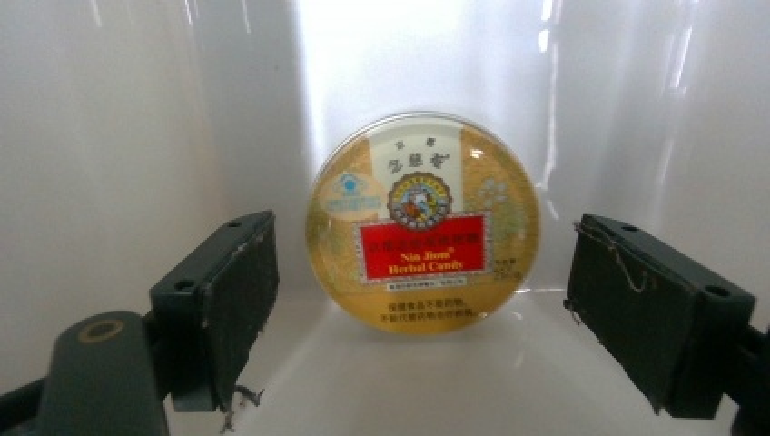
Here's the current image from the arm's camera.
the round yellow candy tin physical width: 69 mm.
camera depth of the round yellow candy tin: 117 mm.
